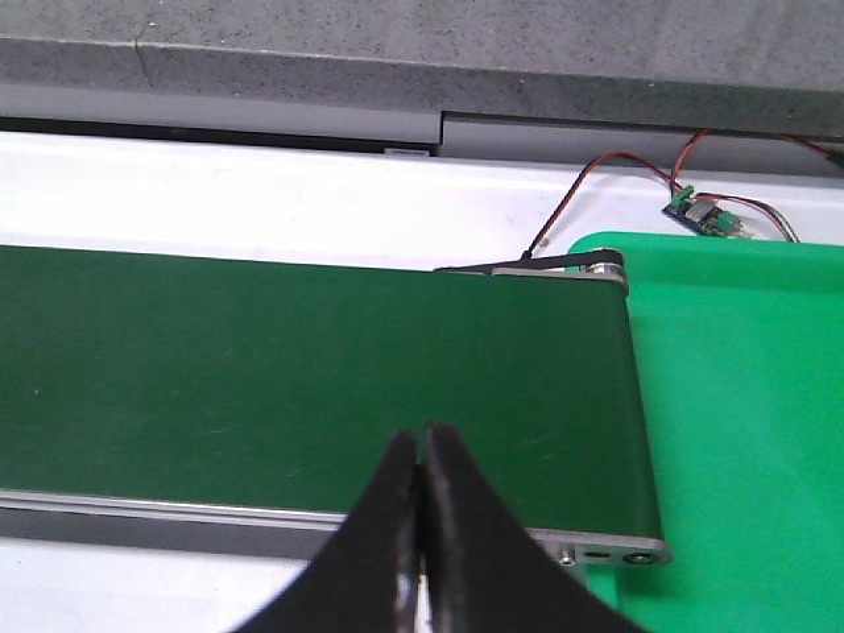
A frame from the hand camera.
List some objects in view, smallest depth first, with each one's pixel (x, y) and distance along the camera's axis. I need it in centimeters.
1. dark green board: [123, 375]; 33.6 cm
2. dark green board: [739, 343]; 42.8 cm

